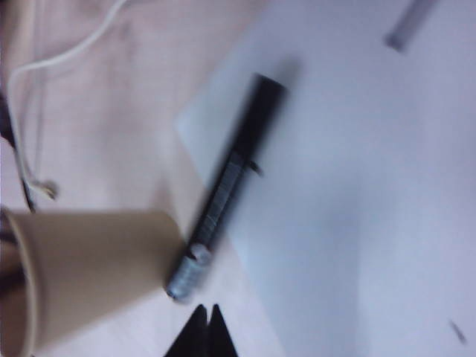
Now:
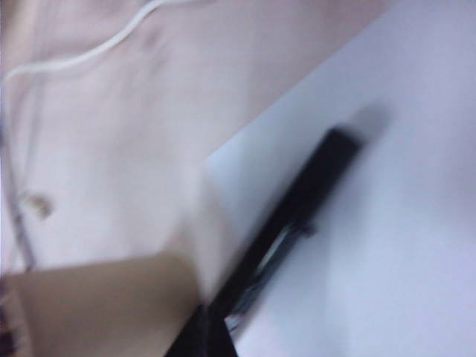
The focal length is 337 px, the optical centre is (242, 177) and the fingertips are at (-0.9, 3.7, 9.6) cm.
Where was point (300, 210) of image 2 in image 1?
[245, 149]
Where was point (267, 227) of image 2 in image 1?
[222, 168]
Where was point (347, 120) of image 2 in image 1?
[271, 71]
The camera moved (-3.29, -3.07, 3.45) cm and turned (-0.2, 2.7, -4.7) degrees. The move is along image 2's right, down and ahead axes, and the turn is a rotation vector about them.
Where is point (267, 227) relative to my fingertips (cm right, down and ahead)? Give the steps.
In image 1: (222, 168)
Lens distortion: small
Corrected for the turn = (222, 168) rotated by (0.2, -2.7, 4.7) degrees = (207, 165)
Parallax in y = 165 − 227 = -62 px
Pixels from centre = 165 − 177 = -12 px
Depth = (focal length × move down − pixels from centre × move ahead) / parallax = (337 × (-3.07) − (-12) × 3.45) / (-62) = (-1034.59 − (-41.4)) / (-62) = -993.19 / (-62) = 16.0 cm
Right of the camera = (x − centre x) × depth / focal length = (267 − 242) × 16.0 / 337 = 1.2 cm
Down from the camera = (y − centre y) × depth / focal length = (227 − 177) × 16.0 / 337 = 2.4 cm
From the fingertips = (right, down, depth) − fingertips = (1.2, 2.4, 16.0) − (-0.9, 3.7, 9.6) = (2.1, -1.3, 6.4) cm
Between the fingers? no
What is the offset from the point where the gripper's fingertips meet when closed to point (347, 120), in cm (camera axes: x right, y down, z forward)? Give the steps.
In image 1: (271, 71)
Lens distortion: small
Corrected for the turn = (271, 71) rotated by (0.2, -2.7, 4.7) degrees = (264, 72)
Parallax in x = 264 − 347 = -83 px
Pixels from centre = 264 − 242 = 22 px
Depth = (focal length × move right − pixels from centre × move ahead) / parallax = (337 × (-3.29) − 22 × 3.45) / (-83) = (-1108.73 − 75.9) / (-83) = -1184.63 / (-83) = 14.3 cm
Right of the camera = (x − centre x) × depth / focal length = (347 − 242) × 14.3 / 337 = 4.5 cm
Down from the camera = (y − centre y) × depth / focal length = (120 − 177) × 14.3 / 337 = -2.4 cm
From the fingertips = (right, down, depth) − fingertips = (4.5, -2.4, 14.3) − (-0.9, 3.7, 9.6) = (5.4, -6.1, 4.7) cm
Between the fingers? no
